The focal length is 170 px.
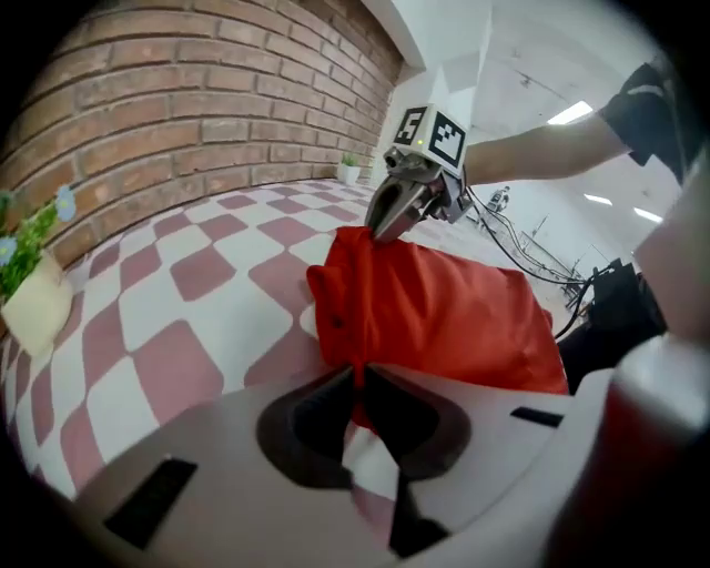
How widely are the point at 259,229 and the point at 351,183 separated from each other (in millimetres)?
512

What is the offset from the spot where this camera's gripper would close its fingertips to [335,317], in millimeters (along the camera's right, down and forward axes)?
(-24, -25, 26)

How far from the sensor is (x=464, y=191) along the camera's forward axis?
7.47 inches

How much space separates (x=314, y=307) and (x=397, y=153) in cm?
21.8

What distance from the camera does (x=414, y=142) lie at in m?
0.149

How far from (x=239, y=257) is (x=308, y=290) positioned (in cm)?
10.2

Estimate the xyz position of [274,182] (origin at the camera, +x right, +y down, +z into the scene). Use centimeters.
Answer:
(-24.1, -30.1, 43.1)

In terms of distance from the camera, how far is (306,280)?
184 millimetres

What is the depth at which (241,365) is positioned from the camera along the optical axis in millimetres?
104

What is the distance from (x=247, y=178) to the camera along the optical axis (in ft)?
1.157

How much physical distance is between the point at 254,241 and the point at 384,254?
7.10 inches

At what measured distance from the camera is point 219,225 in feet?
0.725

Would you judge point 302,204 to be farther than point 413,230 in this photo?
No

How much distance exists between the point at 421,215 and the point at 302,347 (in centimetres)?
20.7

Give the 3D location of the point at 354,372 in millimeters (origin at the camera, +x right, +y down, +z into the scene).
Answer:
(-1, 58, 102)

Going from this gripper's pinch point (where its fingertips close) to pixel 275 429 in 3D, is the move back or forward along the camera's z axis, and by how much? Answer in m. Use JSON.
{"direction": "back", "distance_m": 0.071}

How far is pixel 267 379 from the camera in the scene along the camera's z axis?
0.103 meters

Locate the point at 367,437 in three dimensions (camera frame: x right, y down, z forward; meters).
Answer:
(0.008, 0.105, 0.090)

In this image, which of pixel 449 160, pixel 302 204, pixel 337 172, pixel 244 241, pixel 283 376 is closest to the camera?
pixel 283 376

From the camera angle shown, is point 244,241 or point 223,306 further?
point 244,241

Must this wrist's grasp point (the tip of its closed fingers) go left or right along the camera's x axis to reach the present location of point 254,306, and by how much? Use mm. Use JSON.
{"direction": "left", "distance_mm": 102}

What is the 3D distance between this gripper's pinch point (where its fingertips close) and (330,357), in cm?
3.0

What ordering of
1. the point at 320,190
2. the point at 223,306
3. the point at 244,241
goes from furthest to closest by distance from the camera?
1. the point at 320,190
2. the point at 244,241
3. the point at 223,306

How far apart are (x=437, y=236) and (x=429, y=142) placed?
29.2cm

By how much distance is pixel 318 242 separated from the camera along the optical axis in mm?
246

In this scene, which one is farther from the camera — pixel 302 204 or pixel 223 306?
pixel 302 204

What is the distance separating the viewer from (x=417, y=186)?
0.182 metres
